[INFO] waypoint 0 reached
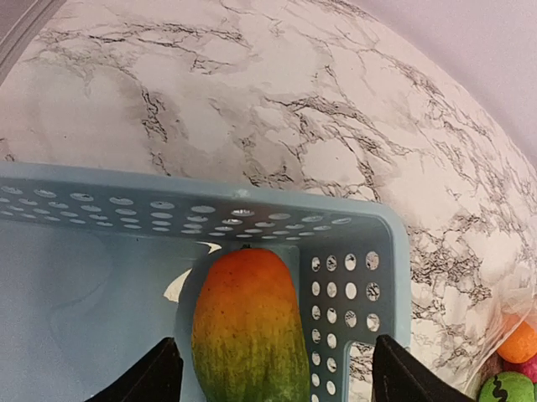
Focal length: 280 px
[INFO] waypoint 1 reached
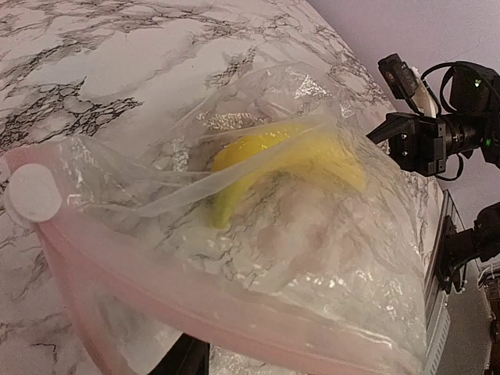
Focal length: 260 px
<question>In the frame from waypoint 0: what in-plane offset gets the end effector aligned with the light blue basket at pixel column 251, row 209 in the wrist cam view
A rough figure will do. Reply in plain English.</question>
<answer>In the plane perpendicular to the gripper's axis, the tool must move to align with the light blue basket at pixel column 251, row 209 by 0.01 meters left and 0.04 meters up.</answer>
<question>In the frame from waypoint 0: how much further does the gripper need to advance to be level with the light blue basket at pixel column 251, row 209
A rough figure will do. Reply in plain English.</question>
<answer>The approach depth from the fingertips to the light blue basket at pixel column 251, row 209 is about 0.03 meters.</answer>
